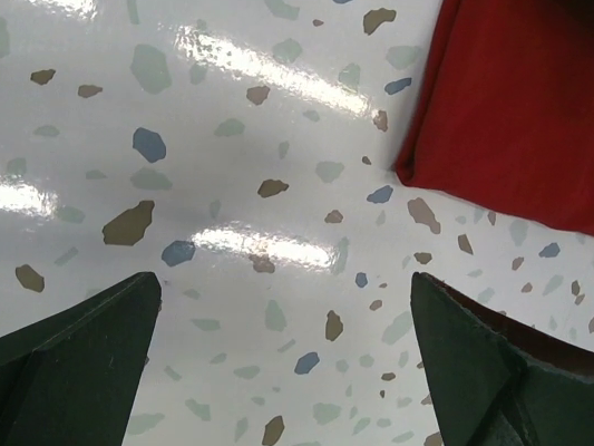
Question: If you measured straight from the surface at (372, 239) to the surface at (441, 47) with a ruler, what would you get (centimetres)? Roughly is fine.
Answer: Around 11 cm.

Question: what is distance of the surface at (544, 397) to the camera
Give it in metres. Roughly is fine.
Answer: Around 0.07 m.

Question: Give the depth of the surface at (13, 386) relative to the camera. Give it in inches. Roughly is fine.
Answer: Around 3 in.

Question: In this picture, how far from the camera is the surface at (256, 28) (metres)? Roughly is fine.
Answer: Around 0.19 m.

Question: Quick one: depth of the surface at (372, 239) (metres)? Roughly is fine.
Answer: Around 0.24 m.

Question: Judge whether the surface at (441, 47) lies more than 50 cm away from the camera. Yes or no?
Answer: No.

